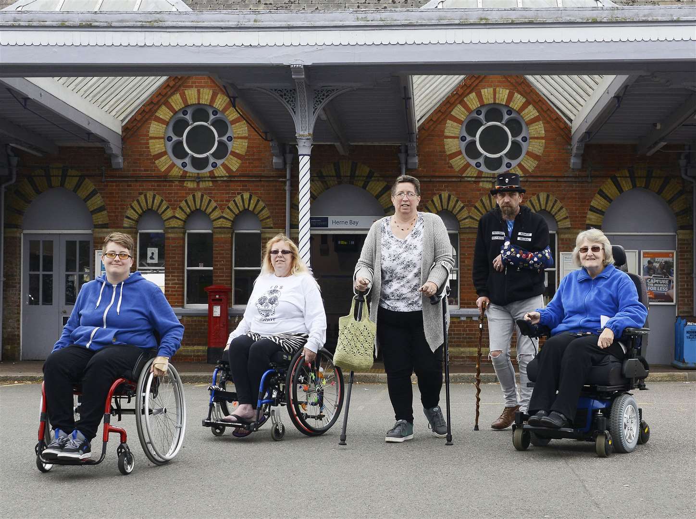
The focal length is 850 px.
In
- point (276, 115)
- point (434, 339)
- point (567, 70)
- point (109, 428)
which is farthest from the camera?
point (276, 115)

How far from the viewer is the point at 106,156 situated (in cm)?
1708

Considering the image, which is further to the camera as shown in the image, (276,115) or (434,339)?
(276,115)

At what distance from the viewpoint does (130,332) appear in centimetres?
589

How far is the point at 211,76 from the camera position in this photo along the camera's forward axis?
12.0 m

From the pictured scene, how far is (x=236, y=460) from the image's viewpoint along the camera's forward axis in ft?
20.1

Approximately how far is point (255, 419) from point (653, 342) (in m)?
11.9

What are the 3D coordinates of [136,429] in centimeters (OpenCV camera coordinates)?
(-196, 158, 785)

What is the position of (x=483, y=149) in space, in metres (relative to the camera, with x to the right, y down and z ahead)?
(2.70, -2.20, 16.84)

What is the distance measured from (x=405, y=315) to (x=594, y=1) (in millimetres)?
12685

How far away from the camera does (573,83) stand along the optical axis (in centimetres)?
1625

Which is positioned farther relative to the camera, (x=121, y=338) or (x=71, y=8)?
(x=71, y=8)

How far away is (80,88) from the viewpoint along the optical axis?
1563cm

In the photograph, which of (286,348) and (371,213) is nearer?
(286,348)

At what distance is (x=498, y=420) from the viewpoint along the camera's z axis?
24.6 ft

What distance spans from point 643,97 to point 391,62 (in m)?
5.24

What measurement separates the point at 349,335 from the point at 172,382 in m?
1.40

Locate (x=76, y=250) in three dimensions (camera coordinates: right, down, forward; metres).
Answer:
(-5.54, -0.18, 17.25)

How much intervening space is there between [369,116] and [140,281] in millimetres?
9566

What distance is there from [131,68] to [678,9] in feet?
23.8

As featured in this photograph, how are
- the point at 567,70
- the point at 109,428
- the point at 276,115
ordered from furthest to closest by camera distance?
1. the point at 276,115
2. the point at 567,70
3. the point at 109,428

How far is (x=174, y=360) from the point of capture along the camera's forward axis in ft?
55.2

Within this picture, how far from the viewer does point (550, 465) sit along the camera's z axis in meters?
5.74
